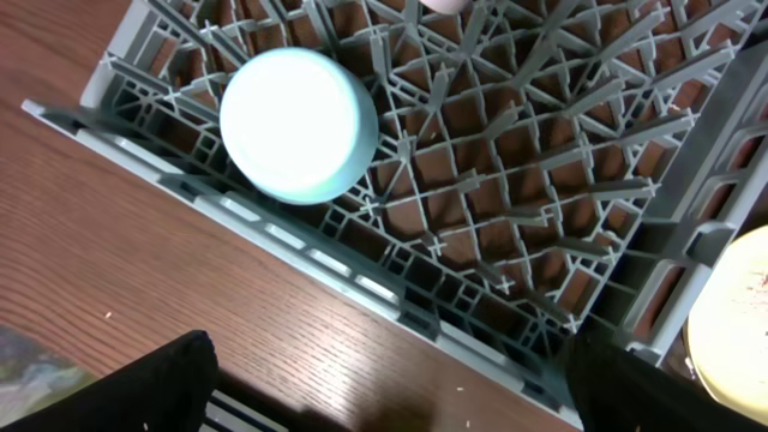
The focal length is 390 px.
To bring the rack at pixel x=504, y=240 to the middle of the view, should the image content be dragged left or right? left
Would shoving the rack at pixel x=504, y=240 rightward bring it closer to the middle of the picture? no
